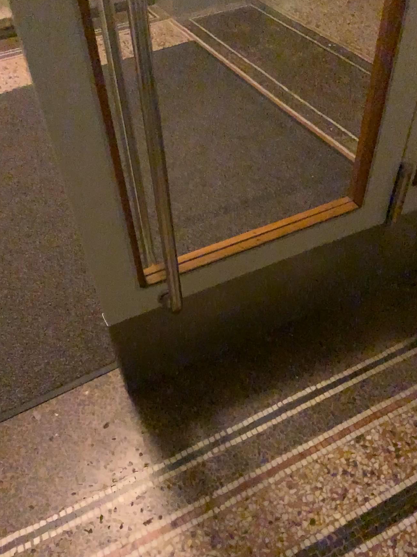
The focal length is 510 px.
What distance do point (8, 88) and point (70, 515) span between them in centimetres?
242

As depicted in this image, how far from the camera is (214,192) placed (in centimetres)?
214

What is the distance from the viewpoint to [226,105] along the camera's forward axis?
8.65ft

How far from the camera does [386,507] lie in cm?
127

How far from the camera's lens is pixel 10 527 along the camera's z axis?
4.21 feet

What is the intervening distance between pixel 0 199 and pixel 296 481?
1636mm

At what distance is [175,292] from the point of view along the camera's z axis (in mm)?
1185

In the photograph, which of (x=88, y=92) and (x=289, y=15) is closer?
(x=88, y=92)

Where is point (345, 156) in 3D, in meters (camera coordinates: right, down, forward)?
(0.60, -0.54, 2.25)

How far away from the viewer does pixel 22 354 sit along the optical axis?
162 cm

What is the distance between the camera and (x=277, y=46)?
10.1ft

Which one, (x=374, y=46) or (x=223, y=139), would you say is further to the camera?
(x=223, y=139)

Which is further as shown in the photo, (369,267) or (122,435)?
(369,267)

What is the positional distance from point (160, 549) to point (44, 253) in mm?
1138

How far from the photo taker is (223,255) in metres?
1.32

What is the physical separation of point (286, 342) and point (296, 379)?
0.13 meters

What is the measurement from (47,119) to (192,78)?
2200 millimetres

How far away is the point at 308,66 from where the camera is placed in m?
2.89

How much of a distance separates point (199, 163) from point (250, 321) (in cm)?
99

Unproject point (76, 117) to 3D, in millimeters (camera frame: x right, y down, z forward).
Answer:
(-228, -277, 876)

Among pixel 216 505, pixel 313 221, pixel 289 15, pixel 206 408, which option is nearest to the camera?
pixel 216 505

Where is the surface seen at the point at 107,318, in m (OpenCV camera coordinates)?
(-0.25, 0.10, 1.26)

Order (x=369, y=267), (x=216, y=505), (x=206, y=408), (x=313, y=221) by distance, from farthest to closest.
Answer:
1. (x=369, y=267)
2. (x=206, y=408)
3. (x=313, y=221)
4. (x=216, y=505)
